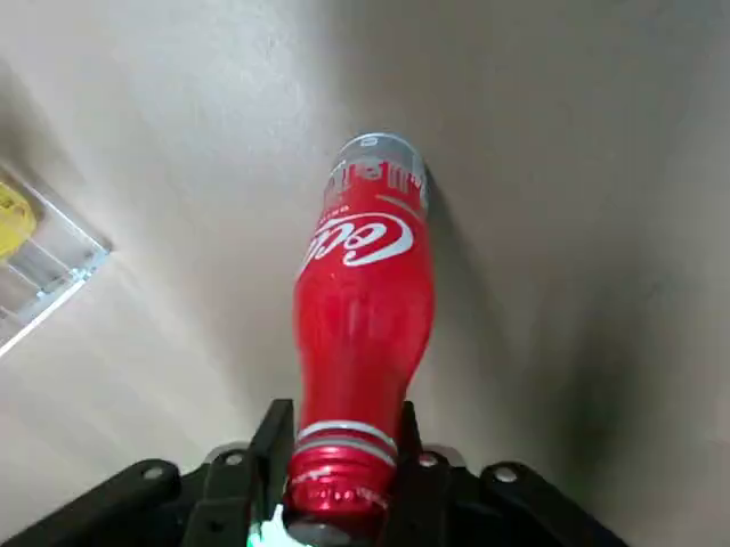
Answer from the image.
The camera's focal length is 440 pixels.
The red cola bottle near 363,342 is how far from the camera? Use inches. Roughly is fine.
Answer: 5 inches.
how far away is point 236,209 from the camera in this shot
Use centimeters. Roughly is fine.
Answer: It's 27 centimeters away.
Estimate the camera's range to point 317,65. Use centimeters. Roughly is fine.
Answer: Its depth is about 21 centimeters.
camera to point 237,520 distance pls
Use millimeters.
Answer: The depth is 81 millimeters.
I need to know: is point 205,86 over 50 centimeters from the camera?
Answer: nope
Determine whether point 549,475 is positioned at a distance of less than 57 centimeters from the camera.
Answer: yep
